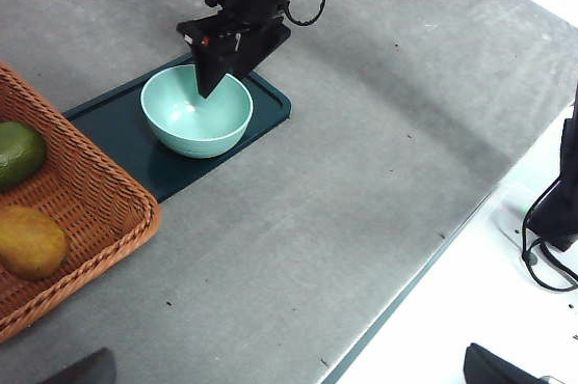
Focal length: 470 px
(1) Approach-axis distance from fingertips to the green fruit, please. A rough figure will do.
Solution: about 335 millimetres
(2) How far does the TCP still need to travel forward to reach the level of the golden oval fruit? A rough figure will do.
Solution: about 271 millimetres
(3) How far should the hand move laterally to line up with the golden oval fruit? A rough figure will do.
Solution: left by 226 millimetres
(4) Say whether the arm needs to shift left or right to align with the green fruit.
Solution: left
